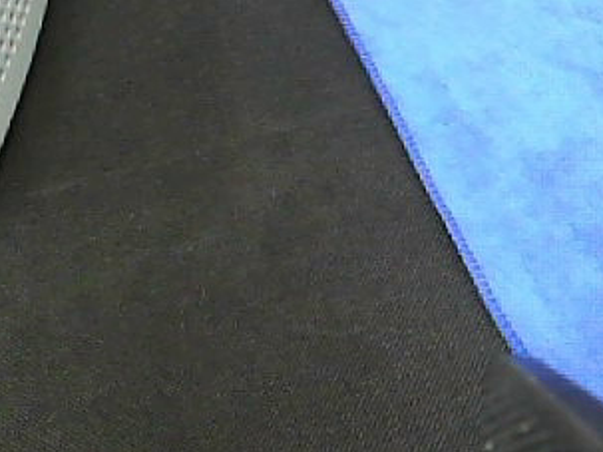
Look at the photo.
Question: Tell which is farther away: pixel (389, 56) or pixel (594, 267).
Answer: pixel (389, 56)

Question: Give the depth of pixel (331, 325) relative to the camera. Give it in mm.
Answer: 408

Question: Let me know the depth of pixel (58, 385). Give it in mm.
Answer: 392

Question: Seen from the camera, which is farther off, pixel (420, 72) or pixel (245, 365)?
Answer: pixel (420, 72)

